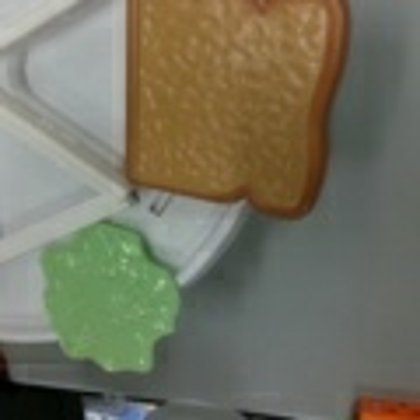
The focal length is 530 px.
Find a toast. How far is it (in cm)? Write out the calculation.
Pixel: (229, 99)
Edge pixels: (131, 108), (327, 108)
Size in the image = 327 - 131 = 196 px
Actual size ≈ 7.8 cm
Depth = focal length × actual size / size in the image = 530 × 7.8 / 196 = 21.1 cm
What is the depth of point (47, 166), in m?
0.244
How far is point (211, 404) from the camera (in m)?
0.388
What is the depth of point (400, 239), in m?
0.318
